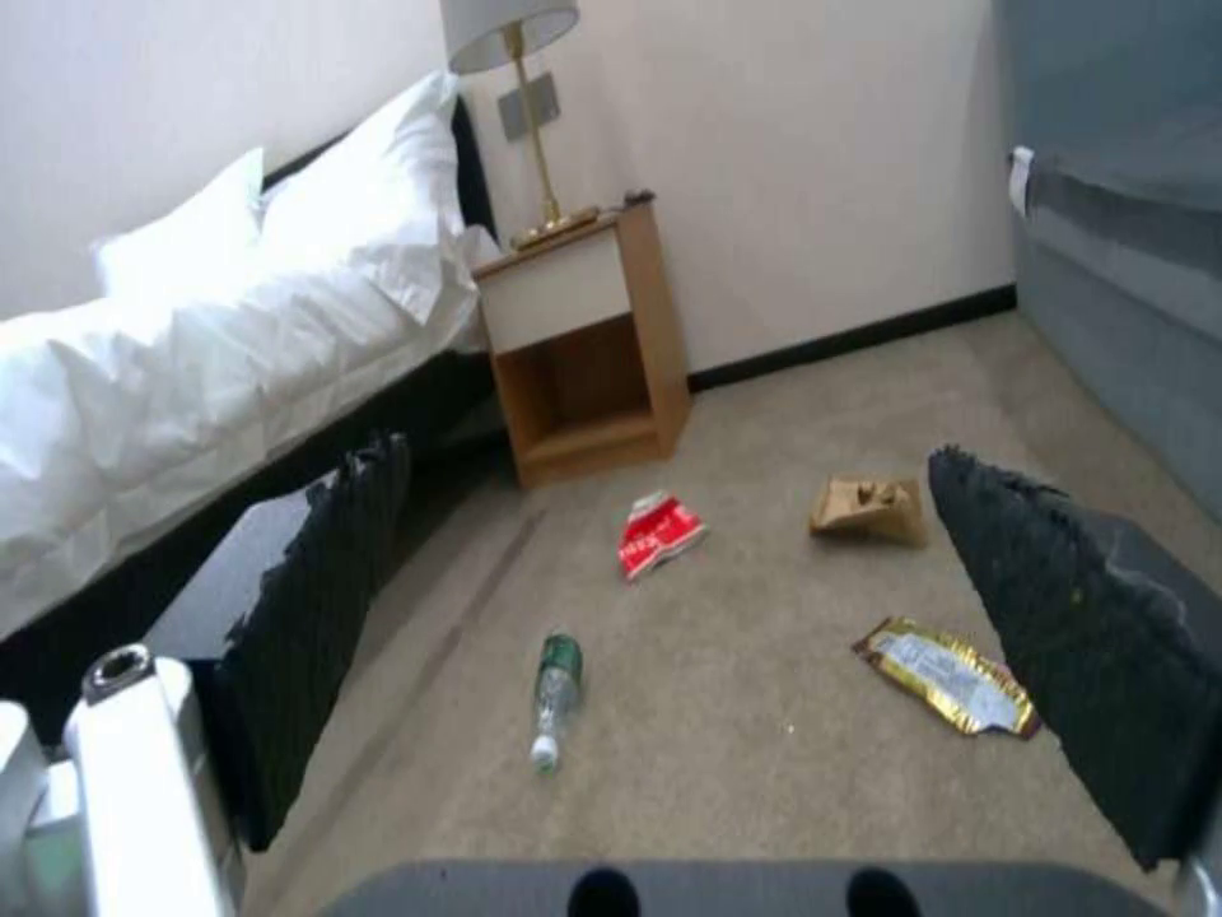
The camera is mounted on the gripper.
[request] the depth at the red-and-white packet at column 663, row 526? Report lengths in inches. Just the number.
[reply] 44.1
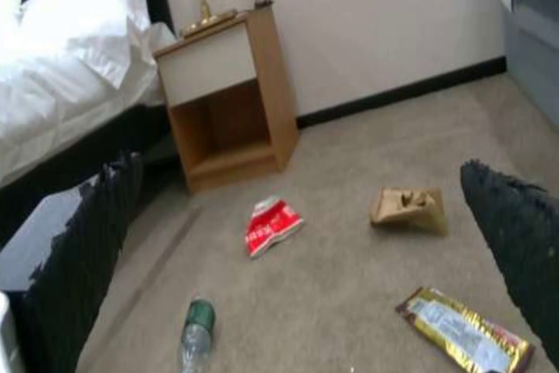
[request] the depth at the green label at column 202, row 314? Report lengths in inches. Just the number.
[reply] 29.6
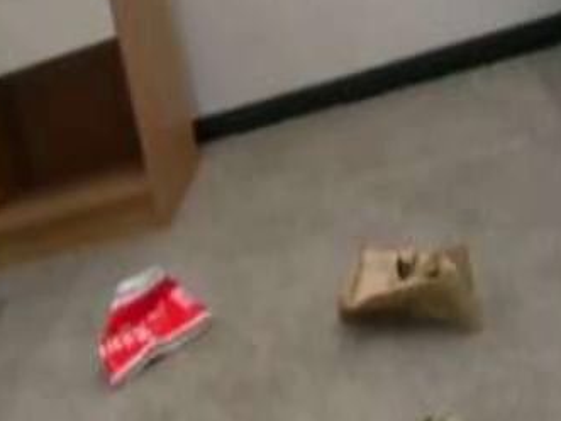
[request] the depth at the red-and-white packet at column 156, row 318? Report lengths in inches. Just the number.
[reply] 45.4
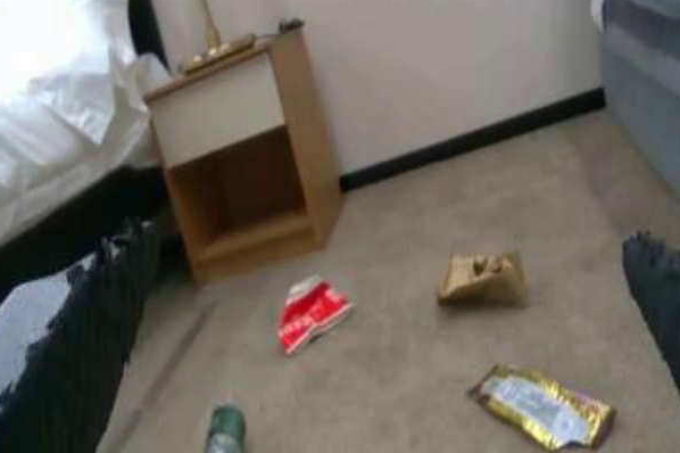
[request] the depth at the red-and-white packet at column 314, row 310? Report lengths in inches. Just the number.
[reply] 45.6
